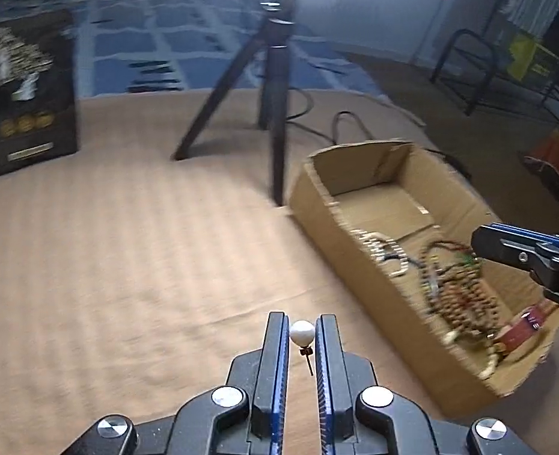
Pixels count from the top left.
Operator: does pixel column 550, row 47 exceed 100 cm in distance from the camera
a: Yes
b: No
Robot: a: Yes
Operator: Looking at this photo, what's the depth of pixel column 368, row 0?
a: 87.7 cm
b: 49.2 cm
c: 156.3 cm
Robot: c: 156.3 cm
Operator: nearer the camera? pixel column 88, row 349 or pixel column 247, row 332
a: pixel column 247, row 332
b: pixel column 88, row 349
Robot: b: pixel column 88, row 349
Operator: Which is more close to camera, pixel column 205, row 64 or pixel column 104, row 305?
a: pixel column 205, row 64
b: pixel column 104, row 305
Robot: b: pixel column 104, row 305
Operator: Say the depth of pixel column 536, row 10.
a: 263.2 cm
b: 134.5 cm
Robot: b: 134.5 cm
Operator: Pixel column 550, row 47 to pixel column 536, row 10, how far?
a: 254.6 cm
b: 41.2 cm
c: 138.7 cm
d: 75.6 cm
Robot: b: 41.2 cm
